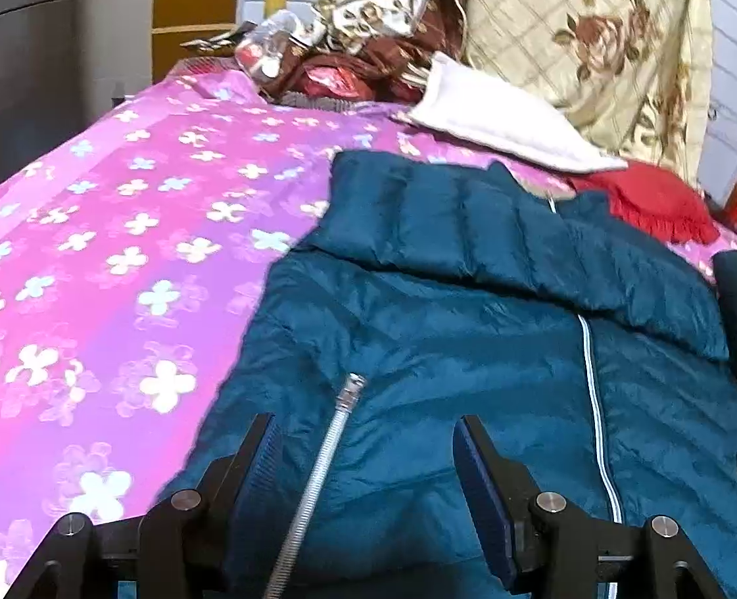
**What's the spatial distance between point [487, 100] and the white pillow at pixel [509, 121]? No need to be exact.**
Roughly 0.07 m

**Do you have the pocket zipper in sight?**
Yes

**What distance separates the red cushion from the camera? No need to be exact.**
Roughly 0.60 m

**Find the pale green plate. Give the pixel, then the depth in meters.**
There isn't a pale green plate in this view.

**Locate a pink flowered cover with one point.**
[62, 292]

